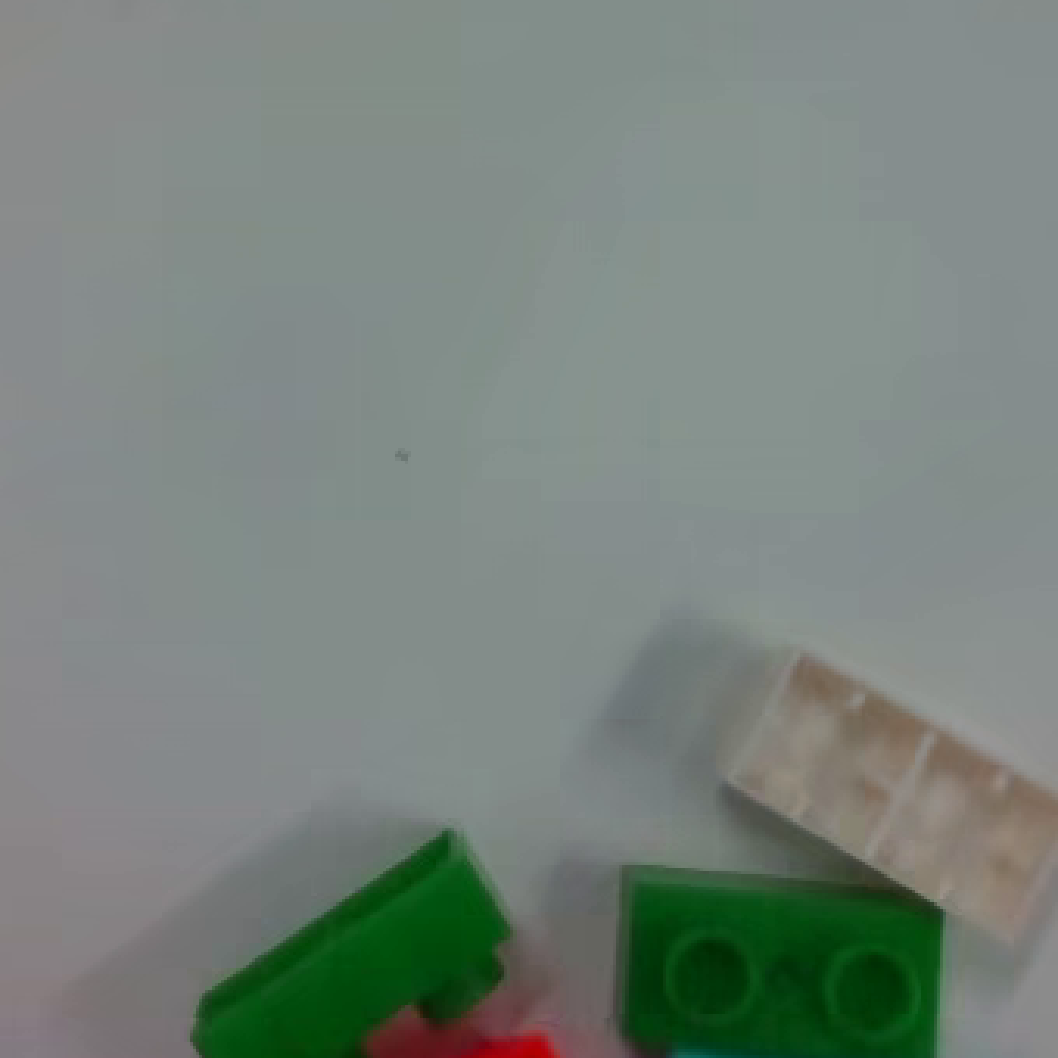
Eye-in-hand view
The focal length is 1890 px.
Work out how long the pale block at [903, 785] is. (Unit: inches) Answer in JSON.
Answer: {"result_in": 1.2}
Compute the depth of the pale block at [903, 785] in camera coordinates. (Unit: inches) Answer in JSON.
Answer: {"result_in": 7.4}
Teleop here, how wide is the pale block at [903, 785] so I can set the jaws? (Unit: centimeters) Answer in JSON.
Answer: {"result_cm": 1.5}
